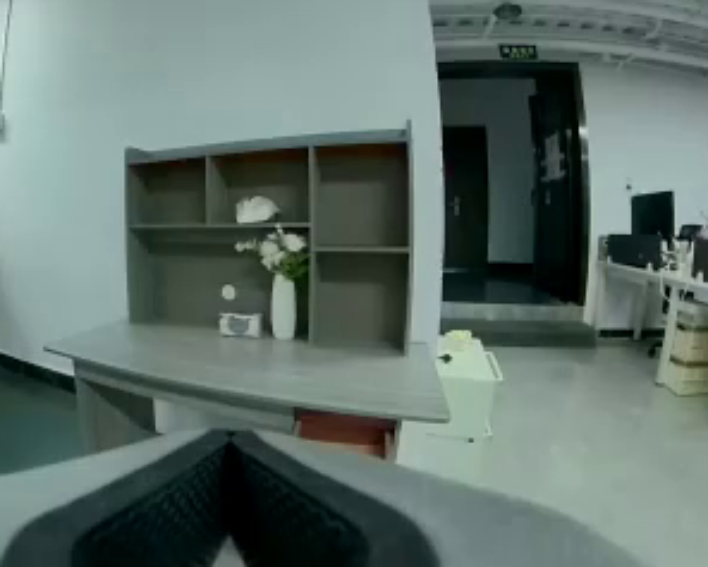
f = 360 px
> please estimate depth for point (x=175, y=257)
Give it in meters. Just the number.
1.113
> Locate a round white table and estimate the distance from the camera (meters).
Not in view
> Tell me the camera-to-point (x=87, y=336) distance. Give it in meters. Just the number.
0.867
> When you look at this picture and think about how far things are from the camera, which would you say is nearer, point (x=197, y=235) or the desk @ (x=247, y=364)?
desk @ (x=247, y=364)
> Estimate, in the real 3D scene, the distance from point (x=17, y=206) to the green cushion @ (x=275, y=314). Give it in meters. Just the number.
Can't see any green cushion
